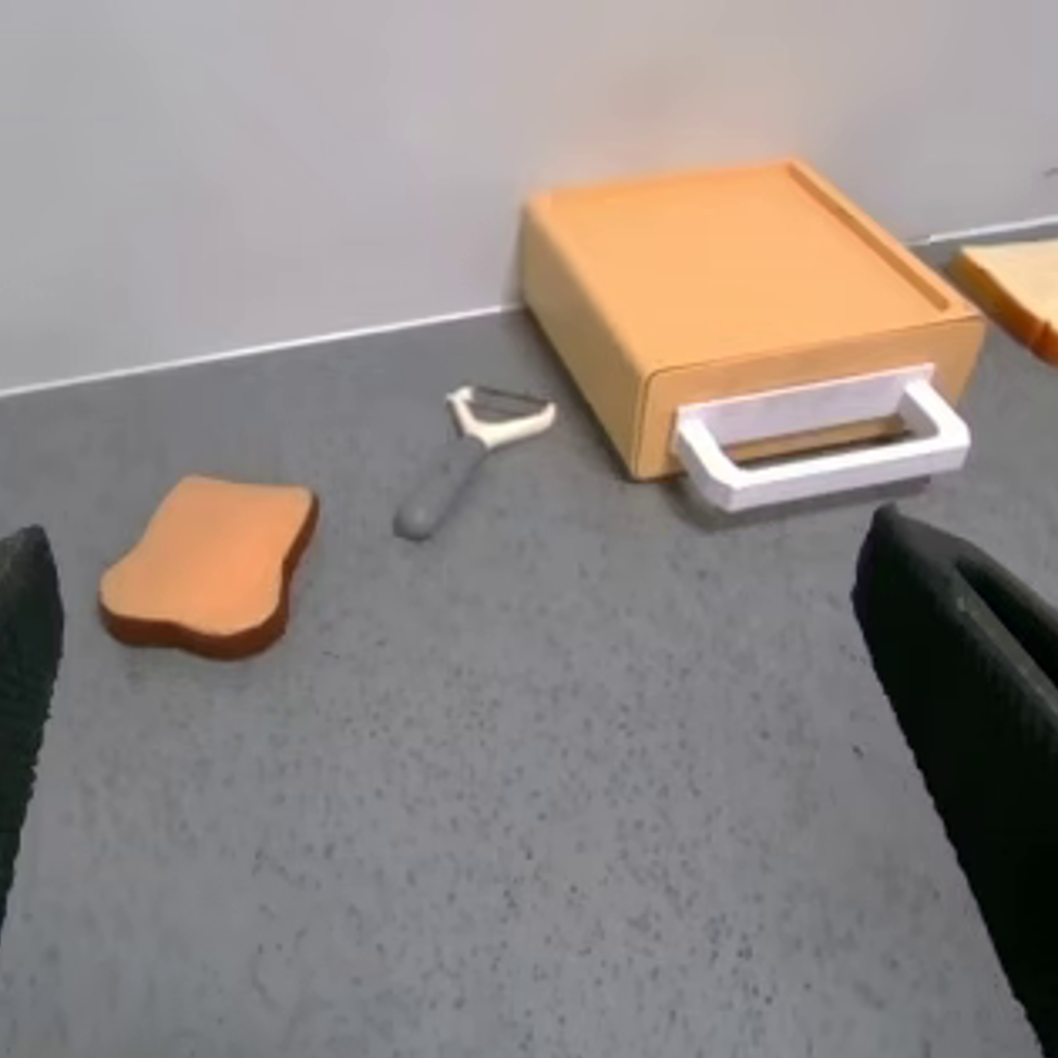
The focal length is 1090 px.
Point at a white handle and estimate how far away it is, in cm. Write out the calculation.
Position in the image: (898, 391)
Endpoints: (683, 464), (954, 415)
Apparent span = sqrt((954 - 683)^2 + (464 - 415)^2) = 275 px
True span: about 15.1 cm
Depth = focal length * true span / apparent span = 1090 * 15.1 / 275 = 59.9 cm
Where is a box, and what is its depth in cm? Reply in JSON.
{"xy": [717, 287], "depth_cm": 62.1}
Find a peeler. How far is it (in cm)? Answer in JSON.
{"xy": [515, 418], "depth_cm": 66.0}
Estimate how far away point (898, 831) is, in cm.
45.2
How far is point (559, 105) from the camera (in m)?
0.672
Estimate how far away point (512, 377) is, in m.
0.697
